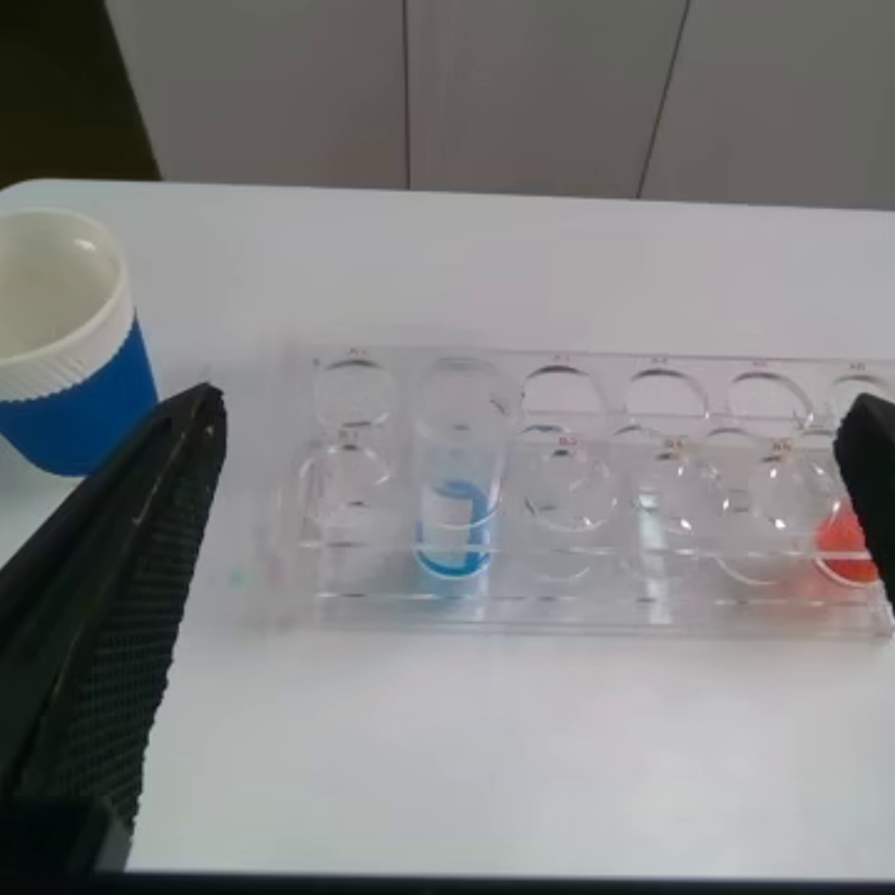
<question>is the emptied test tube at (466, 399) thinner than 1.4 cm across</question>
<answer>no</answer>
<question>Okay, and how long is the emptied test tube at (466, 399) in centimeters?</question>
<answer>7.5 cm</answer>
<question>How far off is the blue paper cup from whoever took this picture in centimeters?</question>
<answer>29.8 cm</answer>
